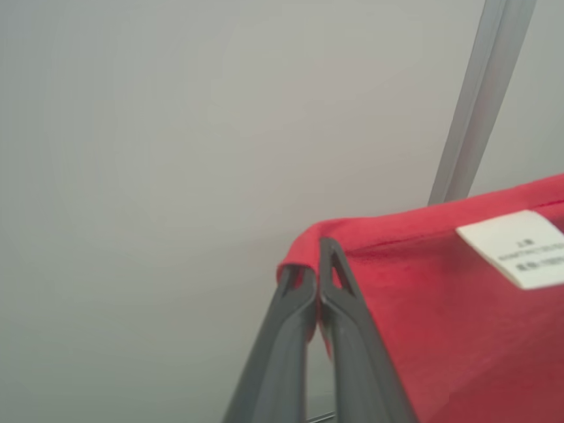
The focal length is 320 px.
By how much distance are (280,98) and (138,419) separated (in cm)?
48.1

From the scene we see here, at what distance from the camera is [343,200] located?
0.359 meters

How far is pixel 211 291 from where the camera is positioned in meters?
0.385

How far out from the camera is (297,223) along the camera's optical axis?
36.2cm

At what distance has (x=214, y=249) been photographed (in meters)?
0.355

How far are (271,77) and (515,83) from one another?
28.2 centimetres

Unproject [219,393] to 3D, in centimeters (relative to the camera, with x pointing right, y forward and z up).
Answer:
(-9.1, 49.2, -26.7)

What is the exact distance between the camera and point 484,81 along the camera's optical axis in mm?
325

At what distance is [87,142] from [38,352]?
25.7 cm

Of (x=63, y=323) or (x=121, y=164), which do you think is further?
(x=63, y=323)

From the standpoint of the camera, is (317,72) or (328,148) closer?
(317,72)

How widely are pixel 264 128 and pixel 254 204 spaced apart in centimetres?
8.0

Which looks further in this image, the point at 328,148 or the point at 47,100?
the point at 328,148

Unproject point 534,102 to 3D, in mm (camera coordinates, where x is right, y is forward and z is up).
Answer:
(305, 350, 132)

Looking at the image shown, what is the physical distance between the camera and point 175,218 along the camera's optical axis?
32.6 centimetres

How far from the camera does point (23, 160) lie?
270 millimetres

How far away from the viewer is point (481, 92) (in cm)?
33.2

